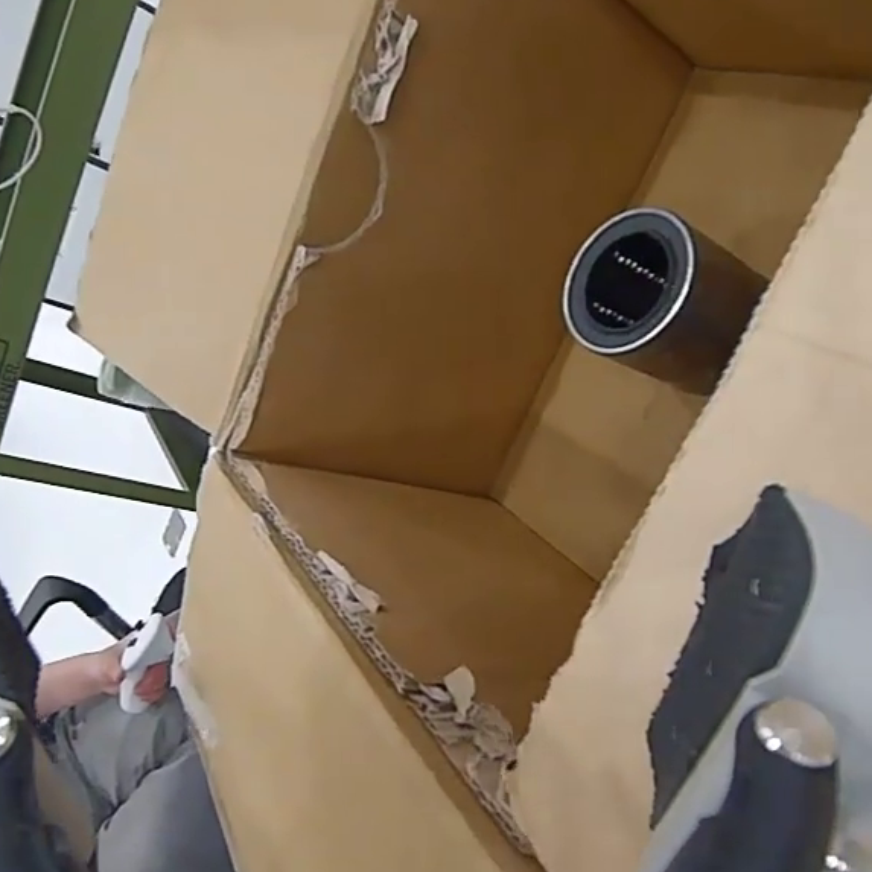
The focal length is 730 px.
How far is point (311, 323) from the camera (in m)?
0.284
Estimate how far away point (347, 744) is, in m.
0.202
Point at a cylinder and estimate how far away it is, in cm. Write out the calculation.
Pixel: (668, 305)
Edge pixels: (625, 363), (692, 228)
Span in pixels = √((692 - 625)² + (363 - 228)²) = 151 px
Actual span ≈ 4.7 cm
Distance from the camera = focal length × actual span / span in pixels = 730 × 4.7 / 151 = 22.7 cm
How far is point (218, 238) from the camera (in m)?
0.294
